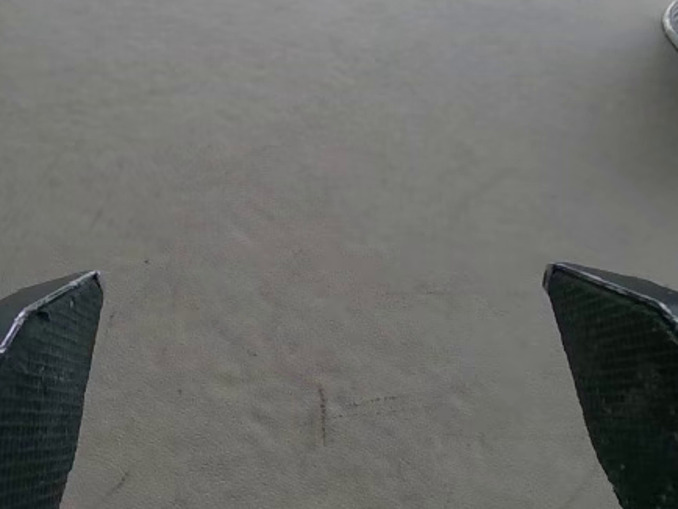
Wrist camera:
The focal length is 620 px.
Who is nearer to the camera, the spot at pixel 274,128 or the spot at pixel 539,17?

the spot at pixel 274,128

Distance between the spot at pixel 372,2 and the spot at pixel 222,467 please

approximately 7.0 inches

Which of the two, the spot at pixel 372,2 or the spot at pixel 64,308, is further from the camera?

the spot at pixel 372,2

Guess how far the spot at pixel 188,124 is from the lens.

approximately 6.9 inches

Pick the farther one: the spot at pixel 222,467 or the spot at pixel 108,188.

the spot at pixel 108,188

